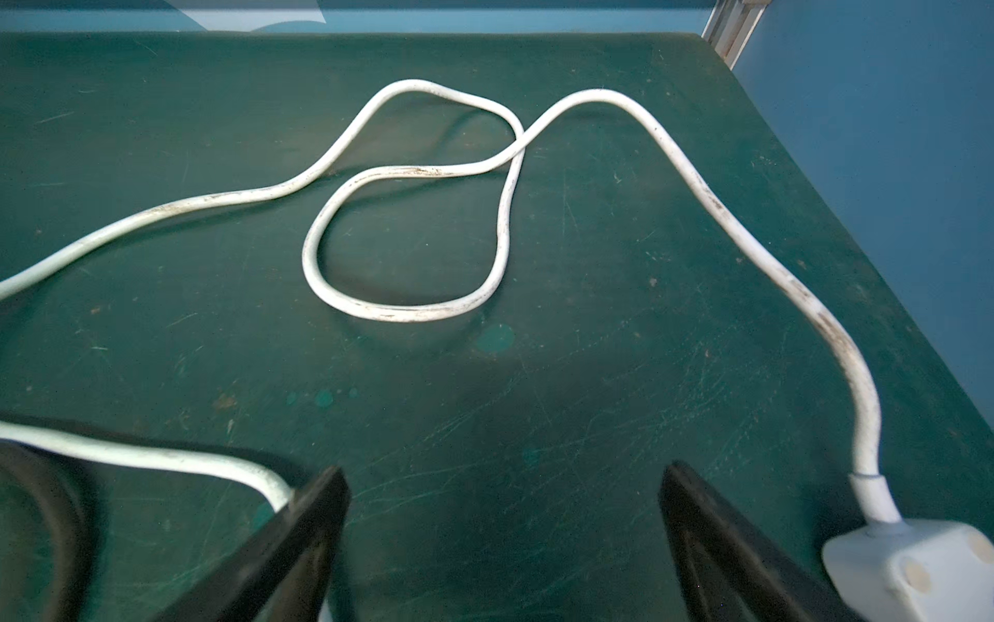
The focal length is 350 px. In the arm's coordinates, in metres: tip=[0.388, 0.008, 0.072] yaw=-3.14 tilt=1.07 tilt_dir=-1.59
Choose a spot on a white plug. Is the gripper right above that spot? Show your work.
White plug: at (909, 571)
Spot straight below the gripper: (493, 511)
Gap right in the picture ~ 0.142 m
Gap up in the picture ~ -0.016 m
Picture right, in the arm's axes = (cos(yaw), sin(yaw)) = (cos(-3.14), sin(-3.14)) = (-1.000, -0.002)
Picture up, in the arm's axes = (-sin(yaw), cos(yaw)) = (0.002, -1.000)
Move = gap right * picture right + gap up * picture up = 0.142 * (-1.000, -0.002) + (-0.016) * (0.002, -1.000) = (-0.142, 0.016) m
Target = tip + move = (0.388, 0.008) + (-0.142, 0.016) = (0.246, 0.024) m
Distance to move = sqrt((-0.142)**2 + 0.016**2) = 0.143 m
Lined up (within 0.02 m)? 0.143 >= 0.02, so no
